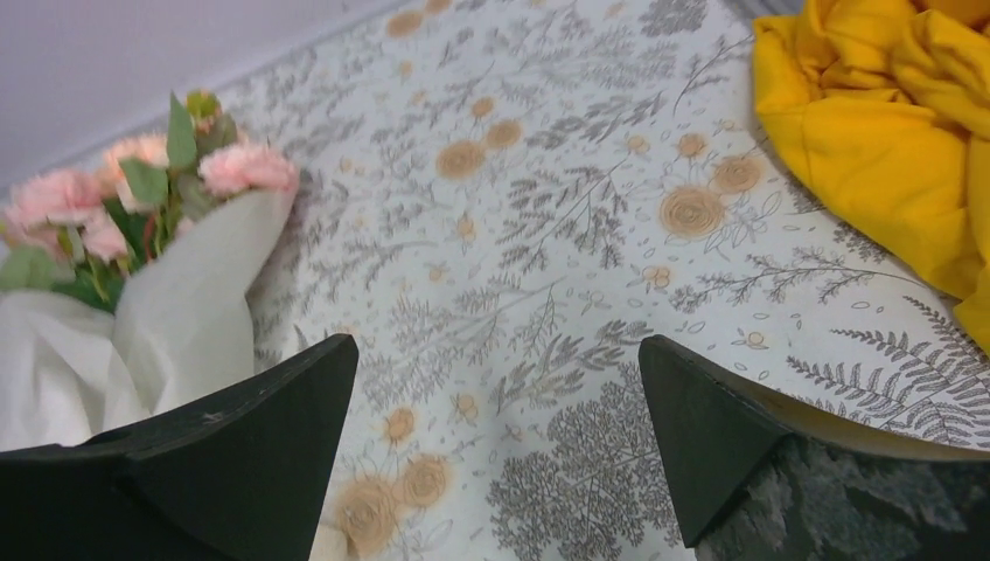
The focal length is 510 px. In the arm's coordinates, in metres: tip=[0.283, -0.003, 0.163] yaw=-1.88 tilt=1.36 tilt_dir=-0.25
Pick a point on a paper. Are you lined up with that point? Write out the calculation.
Paper: pixel (100, 368)
Spot straight below the gripper: (578, 444)
Gap right in the picture ≈ -0.285 m
Gap up in the picture ≈ 0.045 m
Picture right, in the arm's axes = (cos(yaw), sin(yaw)) = (cos(-1.88), sin(-1.88)) = (-0.304, -0.953)
Picture up, in the arm's axes = (-sin(yaw), cos(yaw)) = (0.953, -0.304)
Move = gap right × picture right + gap up × picture up = -0.285 × (-0.304, -0.953) + 0.045 × (0.953, -0.304) = (0.130, 0.258) m
Target = tip + move = (0.283, -0.003) + (0.130, 0.258) = (0.413, 0.255) m
Distance to move = √(0.130² + 0.258²) = 0.289 m
Lined up (within 0.02 m)? 0.289 ≥ 0.02, so no
